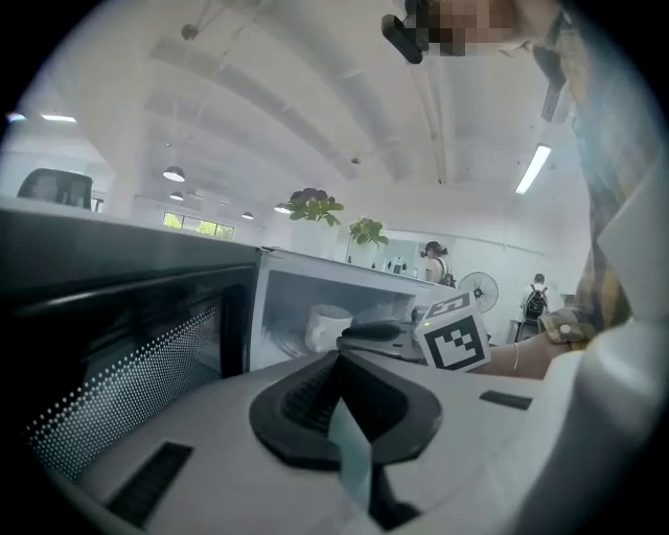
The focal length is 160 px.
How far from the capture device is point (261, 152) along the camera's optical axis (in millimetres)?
3257

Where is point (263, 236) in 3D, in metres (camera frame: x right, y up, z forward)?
(-2.598, 1.128, 5.191)

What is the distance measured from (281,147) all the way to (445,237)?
4366mm

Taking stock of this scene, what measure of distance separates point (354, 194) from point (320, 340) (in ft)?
14.913

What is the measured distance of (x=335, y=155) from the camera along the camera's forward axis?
3278mm

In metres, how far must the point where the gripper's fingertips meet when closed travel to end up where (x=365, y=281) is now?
0.160

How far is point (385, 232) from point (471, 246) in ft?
11.446

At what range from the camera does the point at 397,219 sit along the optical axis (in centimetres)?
359.5

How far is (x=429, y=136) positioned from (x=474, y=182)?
1.504m

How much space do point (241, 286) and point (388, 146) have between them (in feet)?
11.992

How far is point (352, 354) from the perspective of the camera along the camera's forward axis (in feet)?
0.323

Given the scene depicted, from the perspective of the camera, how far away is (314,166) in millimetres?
3797

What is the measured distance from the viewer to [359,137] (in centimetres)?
258.5

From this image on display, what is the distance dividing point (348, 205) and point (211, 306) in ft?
15.069

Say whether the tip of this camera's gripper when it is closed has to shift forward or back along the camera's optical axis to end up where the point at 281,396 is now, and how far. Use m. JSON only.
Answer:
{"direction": "back", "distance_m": 0.059}

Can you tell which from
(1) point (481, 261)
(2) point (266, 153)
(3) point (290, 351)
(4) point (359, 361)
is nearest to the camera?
(4) point (359, 361)

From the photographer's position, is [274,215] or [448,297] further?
[274,215]

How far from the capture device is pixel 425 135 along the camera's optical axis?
2.016 metres

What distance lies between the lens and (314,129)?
8.464 ft

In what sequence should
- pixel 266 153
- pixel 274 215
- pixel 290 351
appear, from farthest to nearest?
1. pixel 274 215
2. pixel 266 153
3. pixel 290 351

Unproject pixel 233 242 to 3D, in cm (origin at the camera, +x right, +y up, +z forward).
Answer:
(-8.7, 2.1, 11.6)

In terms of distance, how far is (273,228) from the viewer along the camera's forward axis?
5.231 m

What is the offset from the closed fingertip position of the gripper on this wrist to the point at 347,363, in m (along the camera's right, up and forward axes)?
(-0.002, -0.008, -0.017)

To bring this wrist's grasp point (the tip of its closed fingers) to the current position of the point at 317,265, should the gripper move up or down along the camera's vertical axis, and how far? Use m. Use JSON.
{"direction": "up", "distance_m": 0.057}

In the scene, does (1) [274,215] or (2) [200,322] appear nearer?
(2) [200,322]

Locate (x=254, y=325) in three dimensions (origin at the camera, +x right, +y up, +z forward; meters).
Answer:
(-0.124, -0.085, 0.211)

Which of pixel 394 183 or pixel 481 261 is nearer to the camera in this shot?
pixel 481 261
